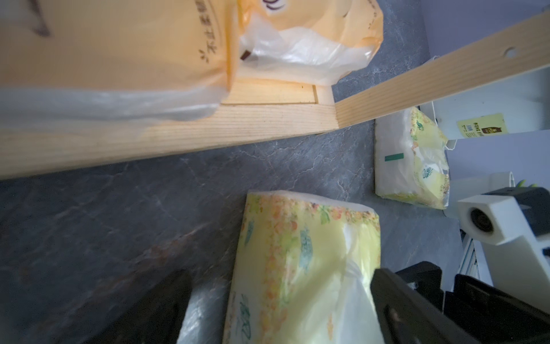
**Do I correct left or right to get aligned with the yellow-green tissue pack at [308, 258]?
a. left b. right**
b. right

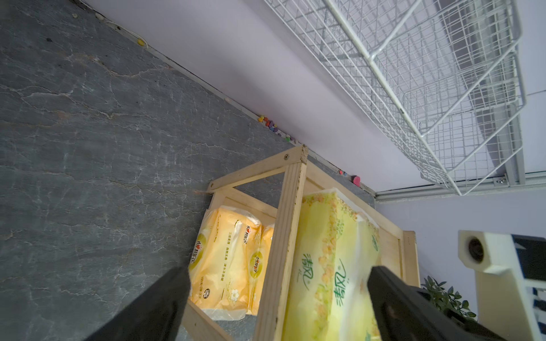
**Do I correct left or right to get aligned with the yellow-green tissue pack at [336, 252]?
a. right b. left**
a. right

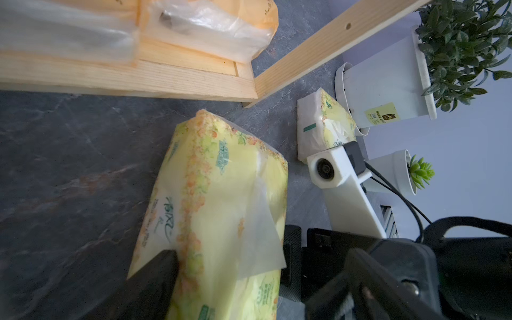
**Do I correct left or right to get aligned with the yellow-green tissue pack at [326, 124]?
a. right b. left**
a. right

